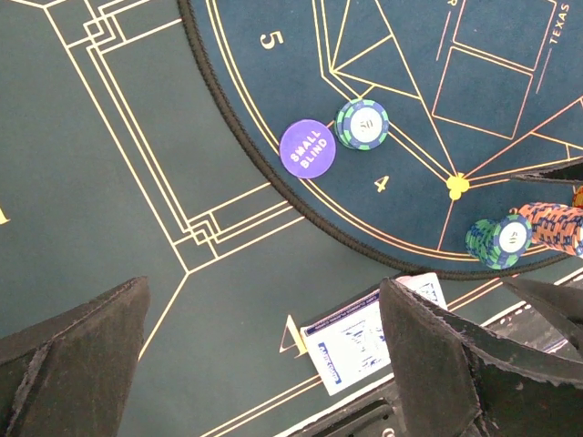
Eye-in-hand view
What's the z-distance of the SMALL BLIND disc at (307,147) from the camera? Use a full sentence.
In camera coordinates, the SMALL BLIND disc at (307,147) has a depth of 320 millimetres.

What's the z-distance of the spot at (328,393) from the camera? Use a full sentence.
In camera coordinates, the spot at (328,393) has a depth of 384 millimetres.

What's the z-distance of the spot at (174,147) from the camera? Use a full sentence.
In camera coordinates, the spot at (174,147) has a depth of 303 millimetres.

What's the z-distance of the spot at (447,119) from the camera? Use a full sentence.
In camera coordinates, the spot at (447,119) has a depth of 348 millimetres.

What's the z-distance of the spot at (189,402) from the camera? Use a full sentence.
In camera coordinates, the spot at (189,402) has a depth of 351 millimetres.

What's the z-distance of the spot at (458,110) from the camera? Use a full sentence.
In camera coordinates, the spot at (458,110) has a depth of 348 millimetres.

